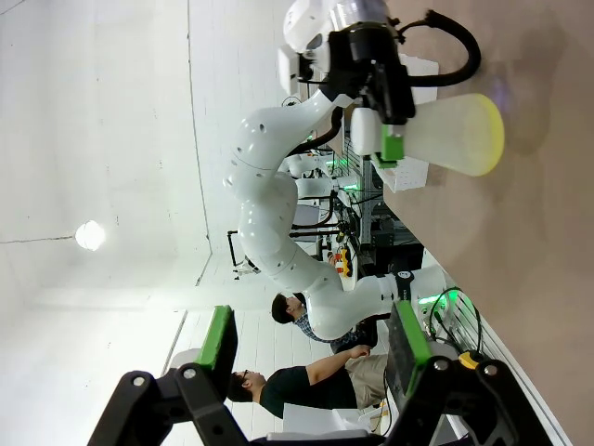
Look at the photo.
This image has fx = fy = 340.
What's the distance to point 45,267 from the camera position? 3.7 m.
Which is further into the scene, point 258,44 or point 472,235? Point 258,44.
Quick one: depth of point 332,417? 1.2 m.
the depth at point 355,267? 2.1 m.
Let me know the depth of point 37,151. 3.4 m.
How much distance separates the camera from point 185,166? 4.4 m.
